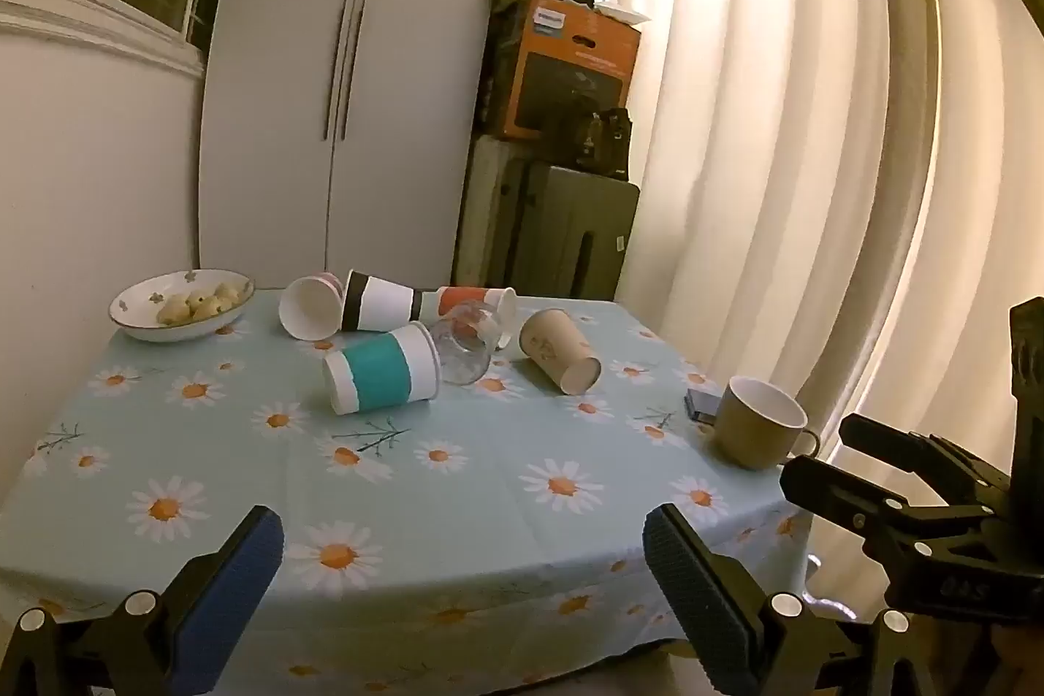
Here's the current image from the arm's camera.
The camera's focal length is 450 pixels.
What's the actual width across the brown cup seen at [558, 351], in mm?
Roughly 59 millimetres.
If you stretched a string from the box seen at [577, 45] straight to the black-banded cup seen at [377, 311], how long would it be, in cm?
Roughly 130.3 centimetres.
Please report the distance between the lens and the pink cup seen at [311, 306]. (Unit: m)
Roughly 0.494 metres.
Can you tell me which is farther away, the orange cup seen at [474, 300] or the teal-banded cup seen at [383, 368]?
The orange cup.
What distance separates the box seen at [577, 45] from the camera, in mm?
Roughly 1151 millimetres.
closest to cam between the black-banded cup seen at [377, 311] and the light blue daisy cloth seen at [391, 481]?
The light blue daisy cloth.
